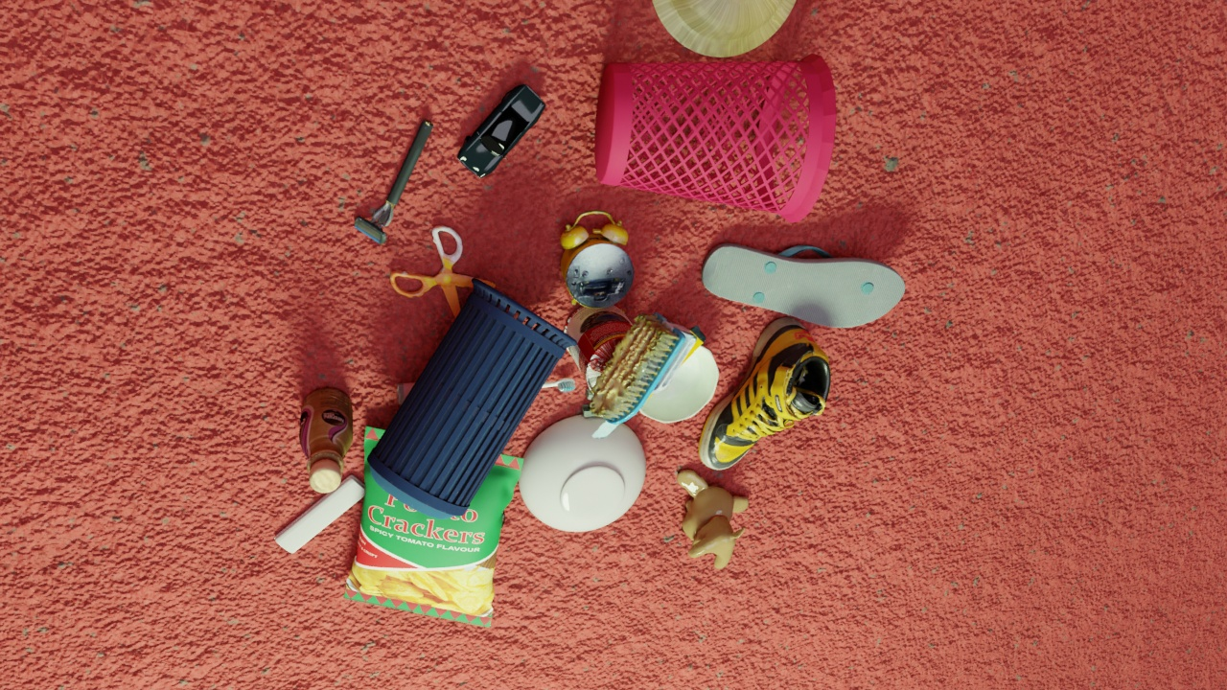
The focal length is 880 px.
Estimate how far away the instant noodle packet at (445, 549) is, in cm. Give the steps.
Edges: (503, 455), (470, 623)
Physical size across the view ≈ 21.7 cm
Size in pixels = √((503 - 470)² + (623 - 455)²) = 171 px
Distance from the camera = focal length × physical size / size in pixels = 880 × 21.7 / 171 = 111.7 cm
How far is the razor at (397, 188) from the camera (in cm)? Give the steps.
Edges: (424, 120), (374, 241)
Physical size across the view ≈ 14.5 cm
Size in pixels = √((424 - 374)² + (241 - 120)²) = 131 px
Distance from the camera = focal length × physical size / size in pixels = 880 × 14.5 / 131 = 97.4 cm
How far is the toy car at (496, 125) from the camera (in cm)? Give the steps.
Edges: (534, 92), (466, 168)
Physical size across the view ≈ 11.2 cm
Size in pixels = √((534 - 466)² + (168 - 92)²) = 102 px
Distance from the camera = focal length × physical size / size in pixels = 880 × 11.2 / 102 = 96.6 cm
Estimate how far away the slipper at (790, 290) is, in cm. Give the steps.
Edges: (705, 259), (895, 305)
Physical size across the view ≈ 25.6 cm
Size in pixels = √((895 - 705)² + (305 - 259)²) = 195 px
Distance from the camera = focal length × physical size / size in pixels = 880 × 25.6 / 195 = 115.5 cm
